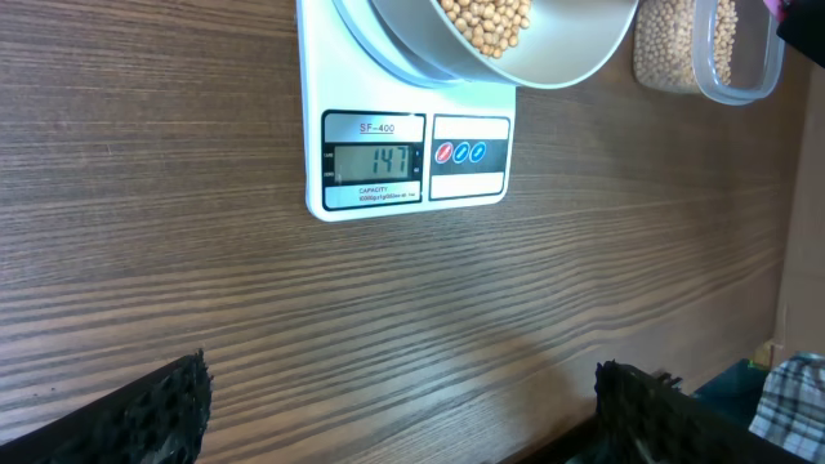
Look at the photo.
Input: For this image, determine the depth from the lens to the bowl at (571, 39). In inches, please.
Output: 9.2
